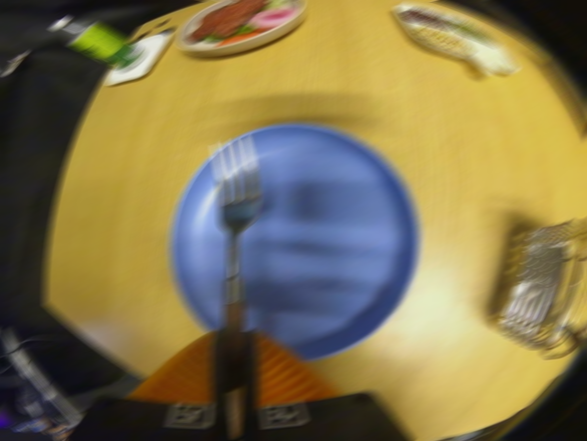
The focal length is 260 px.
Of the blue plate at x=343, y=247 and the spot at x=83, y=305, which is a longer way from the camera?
the spot at x=83, y=305
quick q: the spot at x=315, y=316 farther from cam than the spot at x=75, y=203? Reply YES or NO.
NO
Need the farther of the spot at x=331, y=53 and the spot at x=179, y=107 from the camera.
the spot at x=179, y=107
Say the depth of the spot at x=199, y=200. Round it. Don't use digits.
twenty-three centimetres
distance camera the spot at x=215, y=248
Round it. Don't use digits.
twenty-three centimetres
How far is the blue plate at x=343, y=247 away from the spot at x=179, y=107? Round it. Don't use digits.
twenty-eight centimetres
